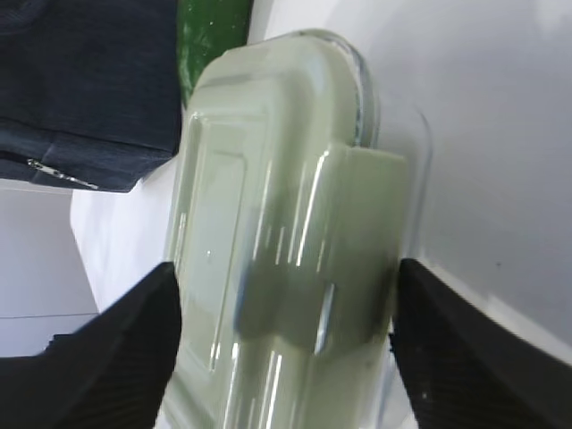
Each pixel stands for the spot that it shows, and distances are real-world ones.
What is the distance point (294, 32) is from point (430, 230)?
80 mm

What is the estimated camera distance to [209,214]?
156 millimetres

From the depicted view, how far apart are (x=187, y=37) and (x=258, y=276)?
19.5 cm

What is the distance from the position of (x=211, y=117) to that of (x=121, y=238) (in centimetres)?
38.3

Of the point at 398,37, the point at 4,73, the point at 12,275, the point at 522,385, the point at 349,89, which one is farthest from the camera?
the point at 12,275

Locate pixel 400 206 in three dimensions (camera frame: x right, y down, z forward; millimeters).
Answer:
(32, 2, 124)

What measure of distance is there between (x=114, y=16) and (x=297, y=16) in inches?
7.33

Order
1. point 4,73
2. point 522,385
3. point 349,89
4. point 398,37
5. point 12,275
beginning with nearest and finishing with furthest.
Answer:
point 522,385 < point 349,89 < point 398,37 < point 4,73 < point 12,275

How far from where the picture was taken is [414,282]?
10.2 centimetres

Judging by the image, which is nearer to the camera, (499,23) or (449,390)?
(449,390)

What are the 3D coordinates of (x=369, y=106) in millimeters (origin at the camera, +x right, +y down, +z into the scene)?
(21, -24, 115)

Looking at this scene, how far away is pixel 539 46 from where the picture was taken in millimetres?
129

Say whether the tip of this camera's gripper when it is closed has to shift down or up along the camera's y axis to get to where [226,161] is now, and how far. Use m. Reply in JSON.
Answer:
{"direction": "up", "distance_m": 0.038}

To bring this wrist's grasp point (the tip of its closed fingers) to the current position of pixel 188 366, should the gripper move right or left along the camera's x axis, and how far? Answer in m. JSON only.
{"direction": "left", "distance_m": 0.034}

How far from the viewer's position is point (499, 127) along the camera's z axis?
13.7 centimetres

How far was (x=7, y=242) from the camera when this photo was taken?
1.481 meters

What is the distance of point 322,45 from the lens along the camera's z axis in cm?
11.9

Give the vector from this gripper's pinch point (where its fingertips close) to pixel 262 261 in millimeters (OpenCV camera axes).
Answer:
(-6, -8, 1)

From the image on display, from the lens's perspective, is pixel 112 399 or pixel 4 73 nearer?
pixel 112 399

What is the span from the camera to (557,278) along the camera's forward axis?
11.8 cm

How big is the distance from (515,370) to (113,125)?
1.066 feet

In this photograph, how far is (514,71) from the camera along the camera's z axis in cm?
13.4

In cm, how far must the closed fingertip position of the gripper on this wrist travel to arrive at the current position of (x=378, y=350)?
3.3

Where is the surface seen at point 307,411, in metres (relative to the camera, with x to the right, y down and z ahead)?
(0.005, 0.055, 0.115)

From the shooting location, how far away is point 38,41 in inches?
12.20

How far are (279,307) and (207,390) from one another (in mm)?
47

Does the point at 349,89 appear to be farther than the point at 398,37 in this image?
No
